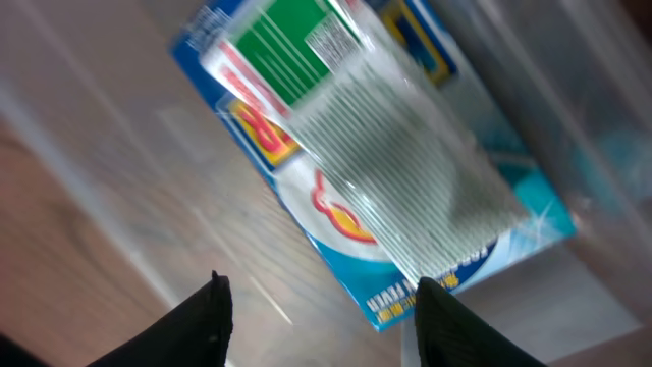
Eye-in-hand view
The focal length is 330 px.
1. Which is closer to the camera if you compare point (344, 105) and point (47, 61)?
point (344, 105)
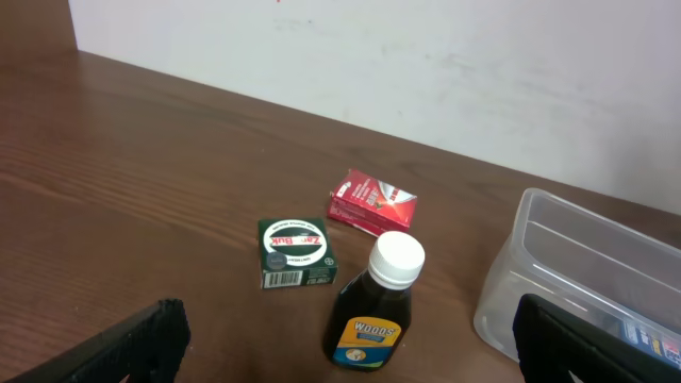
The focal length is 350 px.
2. Which is closer to the camera if you compare point (125, 96) and point (98, 157)?
point (98, 157)
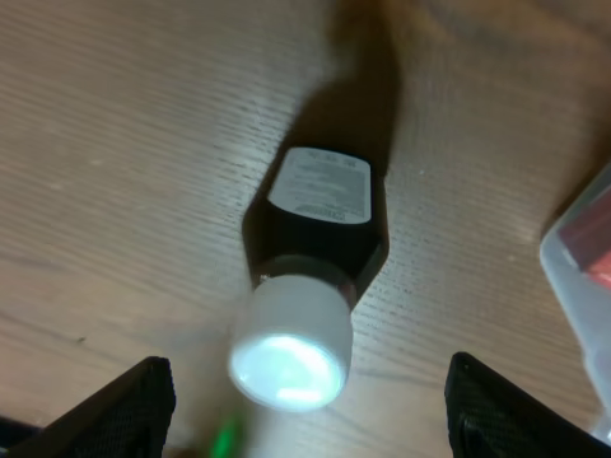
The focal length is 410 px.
3. Which is closer to the camera if you compare point (21, 381) and point (148, 61)?
point (148, 61)
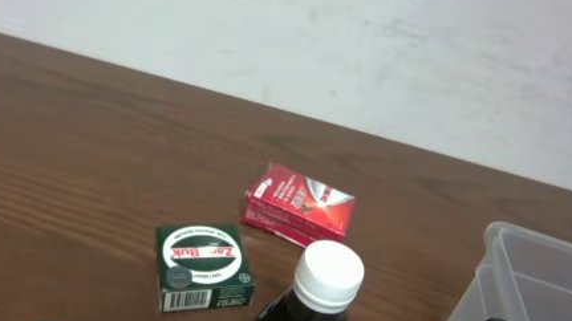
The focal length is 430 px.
4. Which is closer to the camera if you compare point (459, 143) and point (161, 174)?
point (161, 174)
